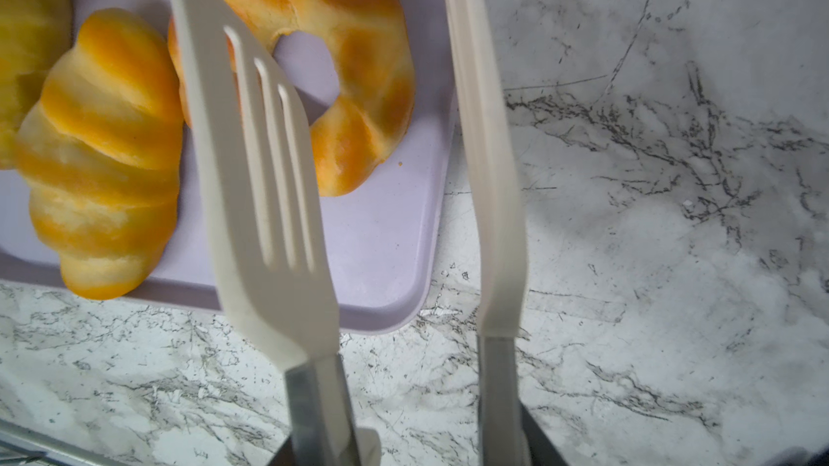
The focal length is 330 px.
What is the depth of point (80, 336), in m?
0.21
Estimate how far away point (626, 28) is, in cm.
15.3
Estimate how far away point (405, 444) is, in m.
0.23
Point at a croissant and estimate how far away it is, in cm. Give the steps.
Location: (99, 139)
Endpoints: (89, 297), (107, 9)
Size in the image = sqrt((107 - 89)^2 + (297 - 9)^2) = 289 px
Real size: about 12.9 cm
Distance from the camera = focal length * real size / size in the image = 330 * 12.9 / 289 = 14.7 cm
